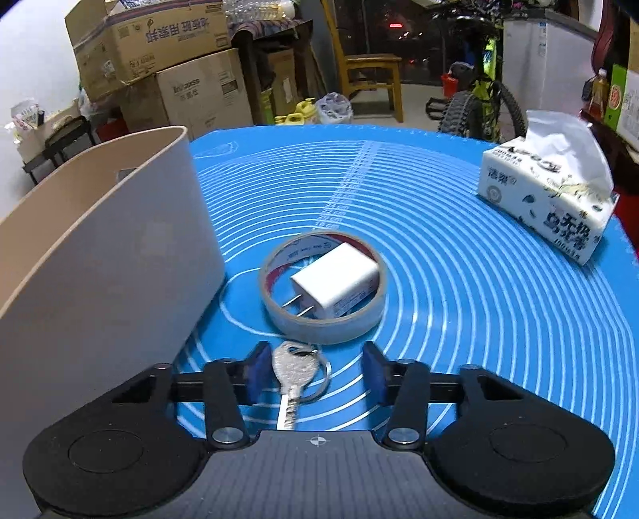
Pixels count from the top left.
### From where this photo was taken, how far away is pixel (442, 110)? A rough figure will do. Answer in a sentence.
In camera coordinates, pixel (442, 110) has a depth of 77 cm.

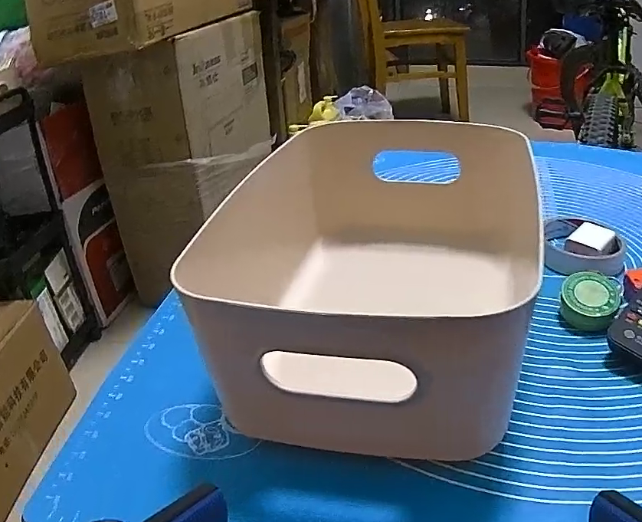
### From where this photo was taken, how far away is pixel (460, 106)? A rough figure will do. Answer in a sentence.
In camera coordinates, pixel (460, 106) has a depth of 227 cm.

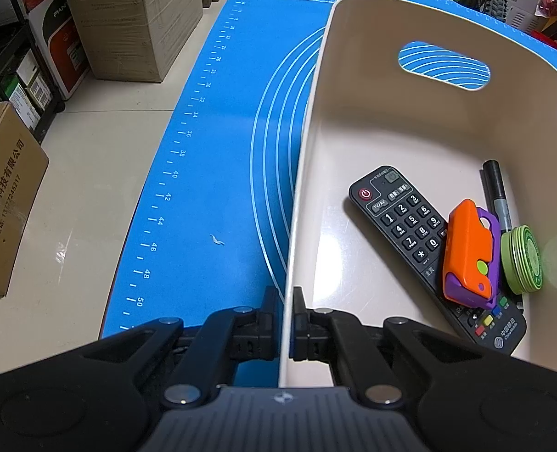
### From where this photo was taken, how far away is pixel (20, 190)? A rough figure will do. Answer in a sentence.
In camera coordinates, pixel (20, 190) has a depth of 67 cm.

